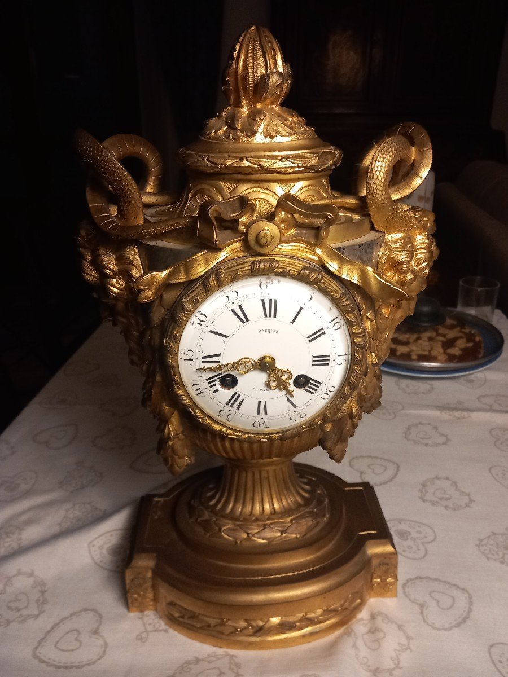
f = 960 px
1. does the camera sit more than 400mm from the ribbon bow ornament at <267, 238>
yes
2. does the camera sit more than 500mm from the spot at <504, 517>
yes
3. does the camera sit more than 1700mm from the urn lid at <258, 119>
no
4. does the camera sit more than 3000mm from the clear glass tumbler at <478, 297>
no
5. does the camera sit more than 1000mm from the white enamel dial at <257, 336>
no
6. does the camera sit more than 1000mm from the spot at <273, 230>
no
